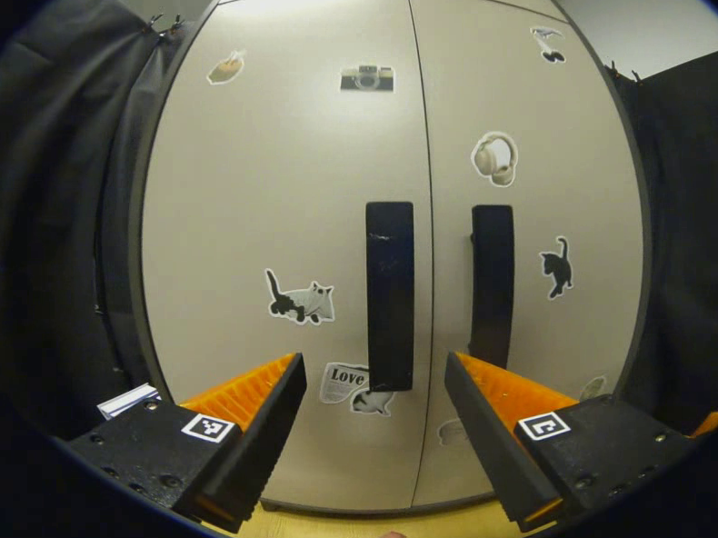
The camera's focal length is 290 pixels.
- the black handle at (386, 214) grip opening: 3 centimetres.
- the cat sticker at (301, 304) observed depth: 19 centimetres.
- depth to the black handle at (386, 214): 17 centimetres.
